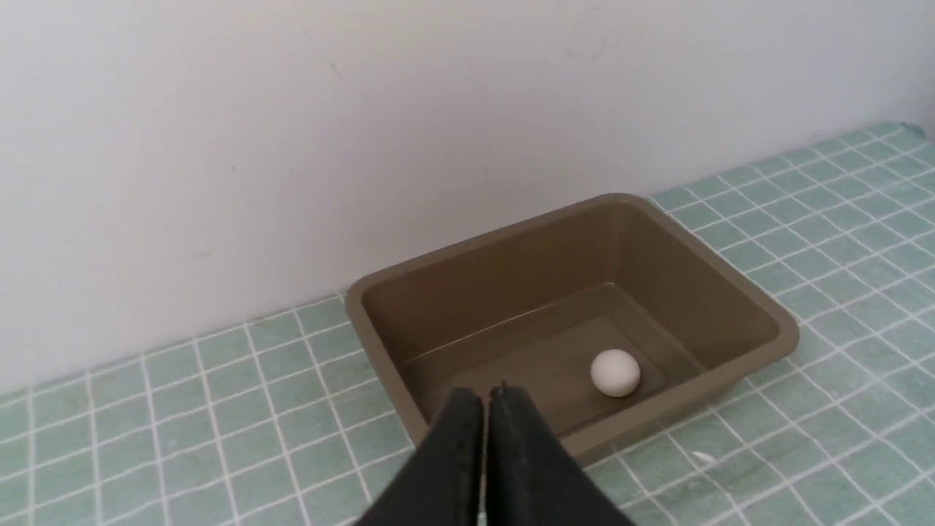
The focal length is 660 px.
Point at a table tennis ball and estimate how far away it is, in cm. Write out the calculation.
Position in the image: (615, 367)
Edge pixels: (597, 355), (632, 390)
Apparent size = √((632 − 597)² + (390 − 355)²) = 49 px
Actual size ≈ 4.0 cm
Depth = focal length × actual size ÷ apparent size = 660 × 4.0 ÷ 49 = 53.9 cm
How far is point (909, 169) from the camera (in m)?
0.857
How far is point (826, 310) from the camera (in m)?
0.646
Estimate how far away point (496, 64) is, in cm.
58.9
